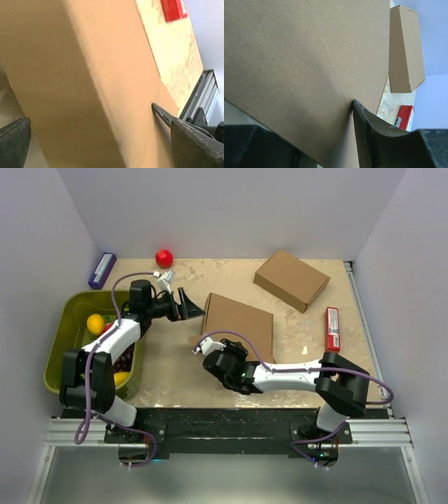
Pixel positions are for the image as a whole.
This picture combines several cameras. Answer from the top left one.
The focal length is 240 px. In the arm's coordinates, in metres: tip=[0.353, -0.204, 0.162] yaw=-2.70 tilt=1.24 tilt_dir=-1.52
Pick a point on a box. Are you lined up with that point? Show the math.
Box: at (66, 63)
Spot straight below the gripper: (88, 123)
Error right in the picture: about -0.021 m
Error up in the picture: about 0.035 m
Picture right, in the arm's axes = (cos(yaw), sin(yaw)) = (cos(-2.70), sin(-2.70)) = (-0.904, -0.427)
Picture up, in the arm's axes = (-sin(yaw), cos(yaw)) = (0.427, -0.904)
Move = error right * picture right + error up * picture up = -0.021 * (-0.904, -0.427) + 0.035 * (0.427, -0.904) = (0.034, -0.023) m
Goal = tip + move = (0.353, -0.204) + (0.034, -0.023) = (0.387, -0.227) m
Length of the move = sqrt(0.034^2 + (-0.023)^2) = 0.041 m
Lined up (within 0.02 m)? 0.041 >= 0.02, so no
